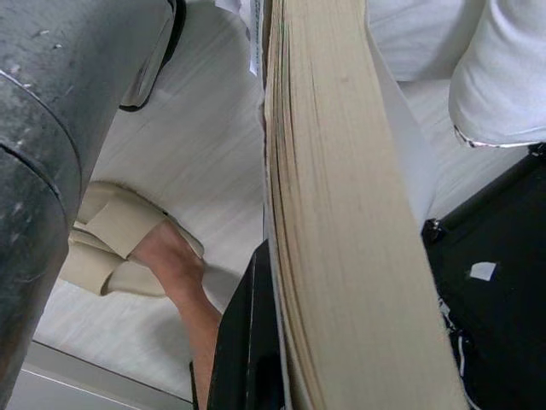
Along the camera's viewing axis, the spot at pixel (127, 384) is 803 millimeters out.
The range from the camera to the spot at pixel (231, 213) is 644 millimeters.
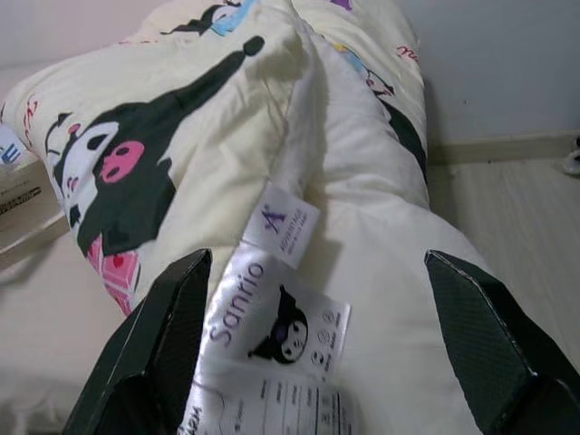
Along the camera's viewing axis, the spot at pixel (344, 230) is 244 millimeters out.
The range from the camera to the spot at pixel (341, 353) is 201 millimeters.
